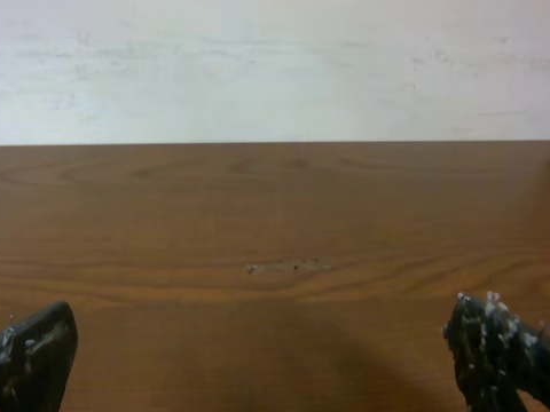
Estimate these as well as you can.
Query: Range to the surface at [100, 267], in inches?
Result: about 13.7 in
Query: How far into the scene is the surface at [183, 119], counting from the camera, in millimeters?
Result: about 578 mm
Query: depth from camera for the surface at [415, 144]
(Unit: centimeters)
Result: about 62.1 cm
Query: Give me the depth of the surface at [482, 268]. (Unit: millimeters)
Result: about 371 mm
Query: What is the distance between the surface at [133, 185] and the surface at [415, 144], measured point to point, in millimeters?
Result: about 445 mm
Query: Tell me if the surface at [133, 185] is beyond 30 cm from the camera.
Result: yes
